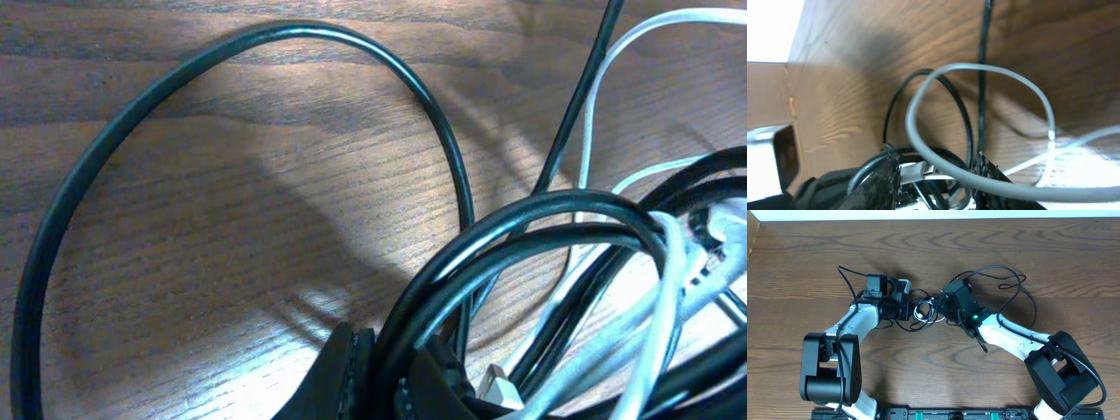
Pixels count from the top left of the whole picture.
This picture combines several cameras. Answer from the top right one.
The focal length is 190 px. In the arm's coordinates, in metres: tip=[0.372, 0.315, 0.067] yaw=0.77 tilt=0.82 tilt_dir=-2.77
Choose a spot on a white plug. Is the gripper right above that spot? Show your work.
White plug: at (923, 170)
Spot straight below the gripper: (998, 140)
Offset right in the image ≈ -0.033 m
Offset up in the image ≈ -0.020 m
Image right, in the arm's axes = (cos(yaw), sin(yaw)) = (cos(0.77), sin(0.77)) = (0.718, 0.696)
Image up, in the arm's axes = (-sin(yaw), cos(yaw)) = (-0.696, 0.718)
Move = offset right * image right + offset up * image up = -0.033 * (0.718, 0.696) + (-0.020) * (-0.696, 0.718) = (-0.010, -0.037) m
New position = tip + move = (0.372, 0.315) + (-0.010, -0.037) = (0.362, 0.278) m
Length of the move = sqrt((-0.010)^2 + (-0.037)^2) = 0.038 m
Lined up (within 0.02 m)? 0.038 >= 0.02, so no
